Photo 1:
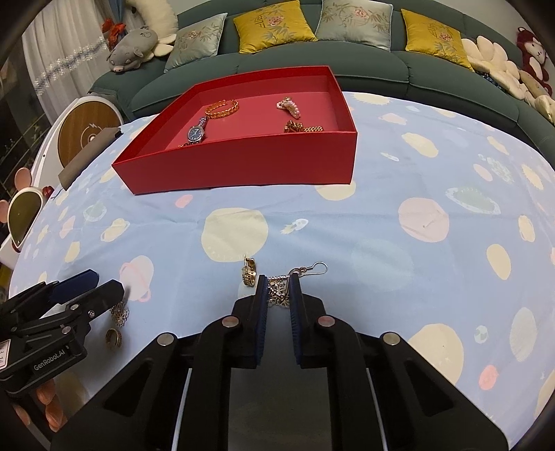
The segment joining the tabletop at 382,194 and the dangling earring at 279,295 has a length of 11.2 cm.
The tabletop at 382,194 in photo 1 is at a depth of 15.7 cm.
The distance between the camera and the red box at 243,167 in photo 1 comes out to 16.6 cm.
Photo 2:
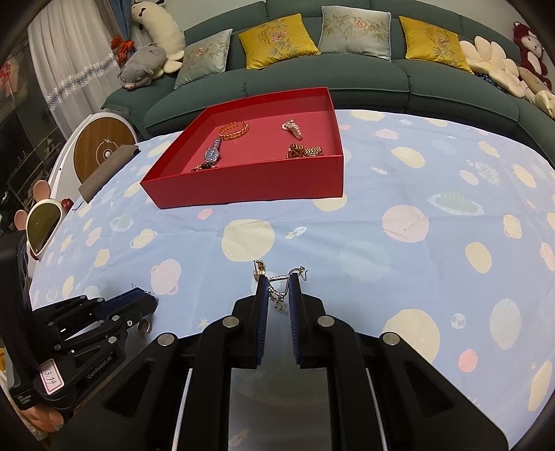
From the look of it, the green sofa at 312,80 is 70.7 cm from the camera.
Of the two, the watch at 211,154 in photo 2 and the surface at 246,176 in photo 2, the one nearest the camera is the surface at 246,176 in photo 2.
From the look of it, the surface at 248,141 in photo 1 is 14.5 cm from the camera.
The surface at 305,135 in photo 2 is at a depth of 29.9 cm.
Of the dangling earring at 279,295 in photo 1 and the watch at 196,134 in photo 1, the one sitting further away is the watch.
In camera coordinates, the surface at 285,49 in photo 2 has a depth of 86.7 cm.
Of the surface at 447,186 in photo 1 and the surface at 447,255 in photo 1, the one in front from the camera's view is the surface at 447,255 in photo 1.
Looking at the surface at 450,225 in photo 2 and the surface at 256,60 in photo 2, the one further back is the surface at 256,60 in photo 2.
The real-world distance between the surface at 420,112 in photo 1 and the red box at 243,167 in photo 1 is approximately 28.8 cm.
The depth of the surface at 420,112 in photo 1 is 24.0 cm.
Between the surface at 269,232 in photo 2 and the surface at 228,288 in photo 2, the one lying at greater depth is the surface at 269,232 in photo 2.
